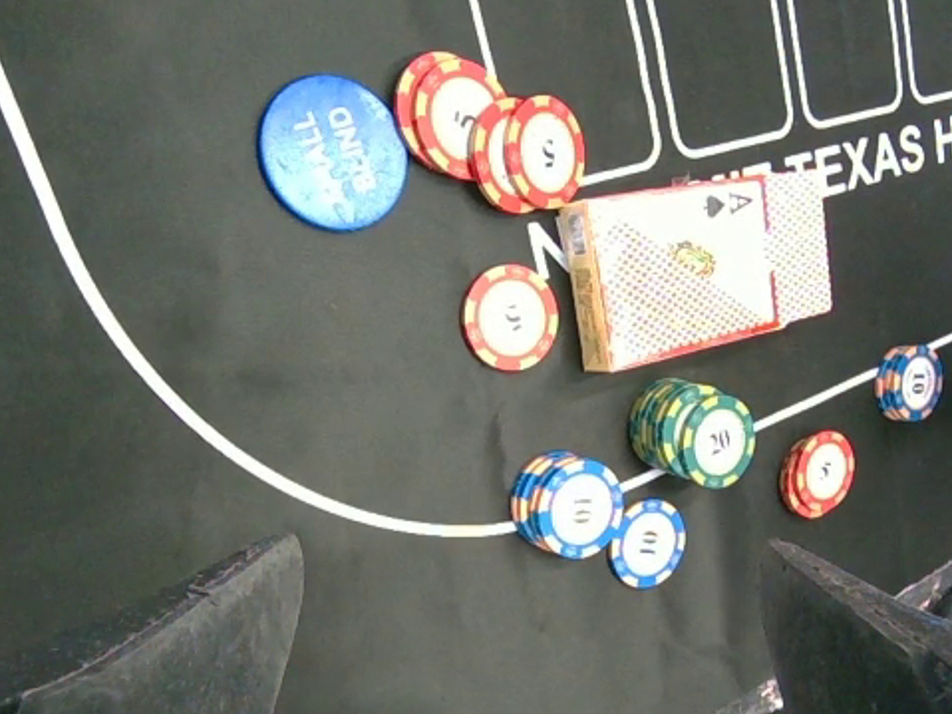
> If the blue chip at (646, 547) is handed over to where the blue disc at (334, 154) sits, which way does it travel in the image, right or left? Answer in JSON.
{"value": "left"}
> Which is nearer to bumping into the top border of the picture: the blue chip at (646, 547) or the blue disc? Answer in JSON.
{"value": "the blue disc"}
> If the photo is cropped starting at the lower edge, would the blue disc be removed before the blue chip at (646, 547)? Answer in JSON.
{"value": "no"}
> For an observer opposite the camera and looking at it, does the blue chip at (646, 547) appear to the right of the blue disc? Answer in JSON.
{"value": "no"}
